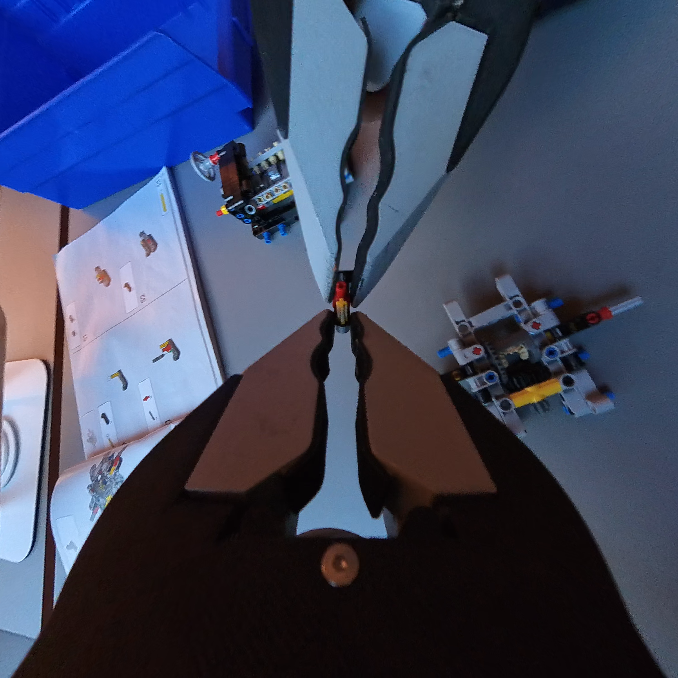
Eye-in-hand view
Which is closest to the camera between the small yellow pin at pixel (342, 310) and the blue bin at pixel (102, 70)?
small yellow pin
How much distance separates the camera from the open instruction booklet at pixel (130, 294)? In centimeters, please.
33.3
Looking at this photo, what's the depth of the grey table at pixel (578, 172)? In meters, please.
0.190
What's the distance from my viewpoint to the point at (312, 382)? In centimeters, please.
9.3
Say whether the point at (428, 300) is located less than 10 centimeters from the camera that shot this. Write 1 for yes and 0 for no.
0
